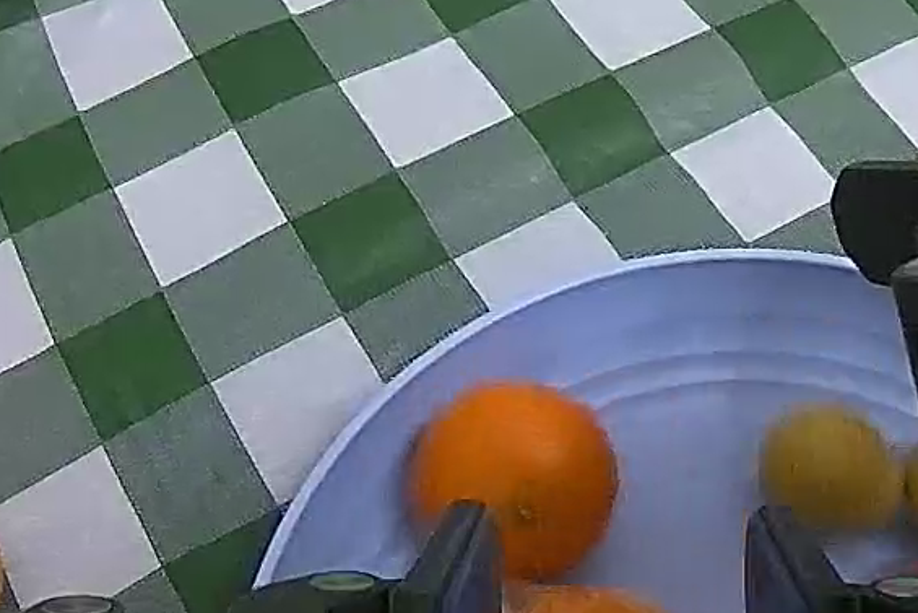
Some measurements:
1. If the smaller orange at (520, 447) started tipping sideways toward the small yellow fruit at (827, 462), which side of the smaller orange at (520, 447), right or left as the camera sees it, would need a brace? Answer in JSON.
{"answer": "right"}
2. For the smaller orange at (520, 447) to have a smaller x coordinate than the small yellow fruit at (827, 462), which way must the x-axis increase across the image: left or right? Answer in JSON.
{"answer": "right"}
